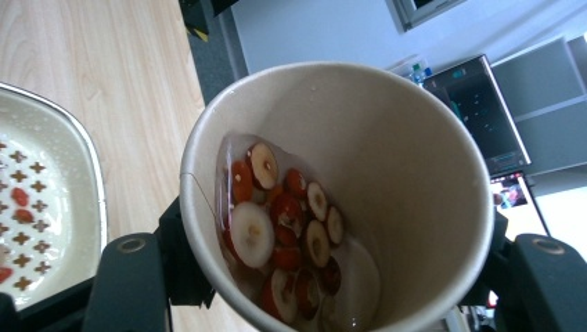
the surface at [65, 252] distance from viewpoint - 7.3 in
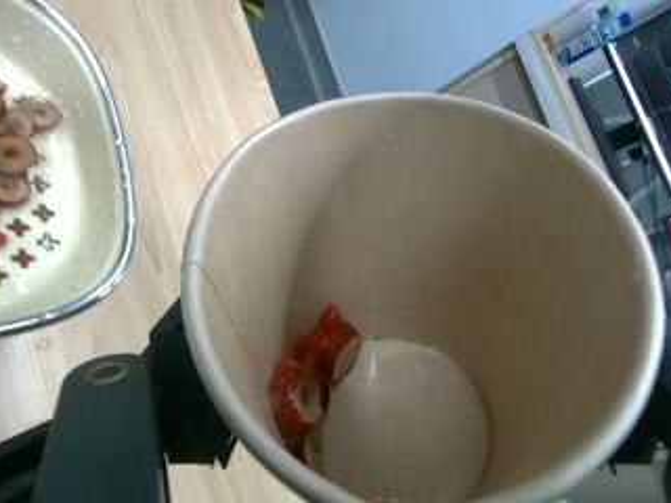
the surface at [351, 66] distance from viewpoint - 64.5 in
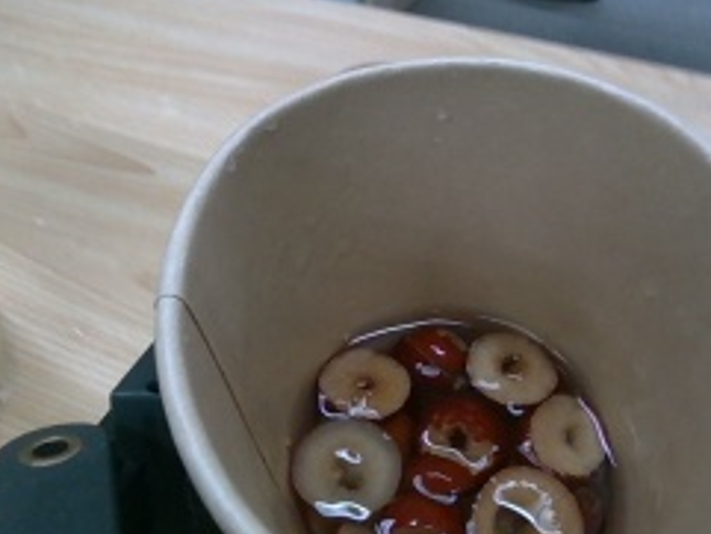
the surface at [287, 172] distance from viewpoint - 3.7 in
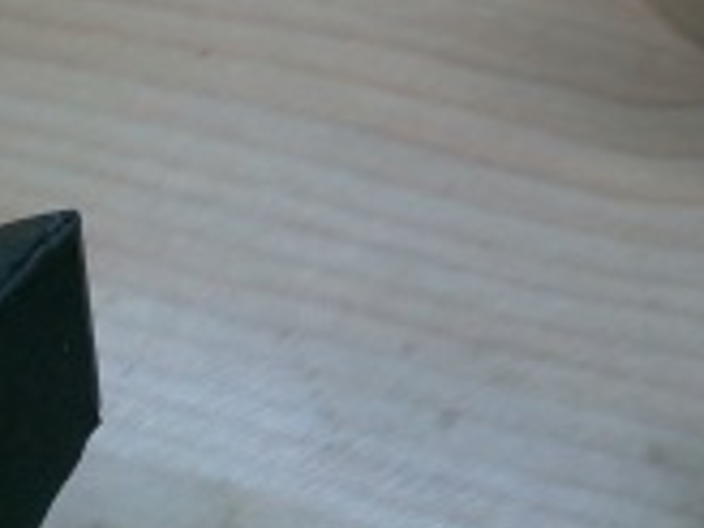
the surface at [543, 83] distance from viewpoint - 6.1 in
